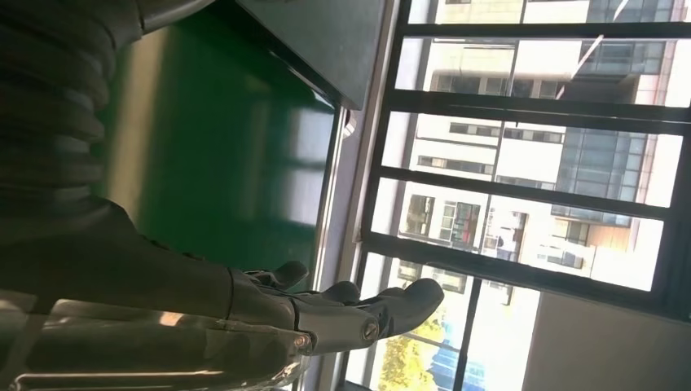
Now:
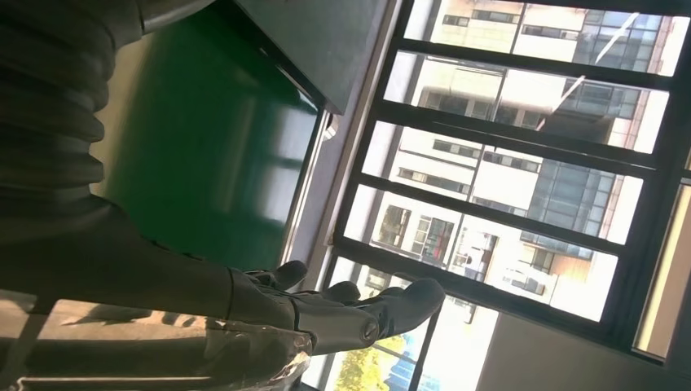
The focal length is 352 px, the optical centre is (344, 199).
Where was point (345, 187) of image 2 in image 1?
[366, 182]
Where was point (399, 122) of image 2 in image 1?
[413, 110]
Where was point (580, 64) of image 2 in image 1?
[596, 24]
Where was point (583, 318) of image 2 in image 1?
[631, 288]
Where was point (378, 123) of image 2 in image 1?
[392, 113]
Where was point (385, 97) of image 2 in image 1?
[397, 86]
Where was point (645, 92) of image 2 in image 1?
[671, 43]
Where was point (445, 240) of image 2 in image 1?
[473, 224]
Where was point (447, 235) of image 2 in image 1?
[475, 217]
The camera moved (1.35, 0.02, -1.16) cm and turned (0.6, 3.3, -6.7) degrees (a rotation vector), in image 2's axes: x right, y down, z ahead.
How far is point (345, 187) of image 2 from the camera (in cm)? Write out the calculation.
Match in image 1: (366, 182)
Lens distortion: small
Corrected for the turn = (366, 182) rotated by (-0.6, -3.3, 6.7) degrees = (347, 187)
Parallax in x = 347 - 345 = 2 px, too small to triangulate
Estimated depth ≈ 283.7 cm
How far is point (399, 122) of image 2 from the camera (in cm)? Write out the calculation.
Match in image 1: (413, 110)
Lens distortion: small
Corrected for the turn = (413, 110) rotated by (-0.6, -3.3, 6.7) degrees = (402, 122)
Parallax in x = 402 - 399 = 3 px, too small to triangulate
Estimated depth ≈ 286.9 cm
